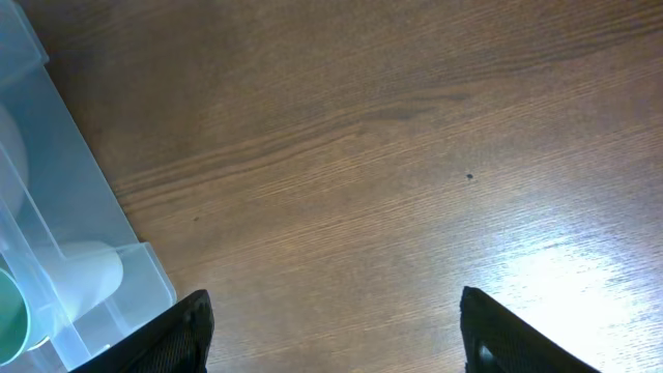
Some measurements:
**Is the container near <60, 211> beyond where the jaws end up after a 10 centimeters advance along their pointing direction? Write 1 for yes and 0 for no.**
1

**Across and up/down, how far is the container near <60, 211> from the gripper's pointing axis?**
It's 276 millimeters left and 95 millimeters down.

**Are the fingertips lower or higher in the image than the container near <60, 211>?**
The fingertips are lower in the image.

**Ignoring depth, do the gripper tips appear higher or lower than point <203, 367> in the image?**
The gripper tips are higher in the image.

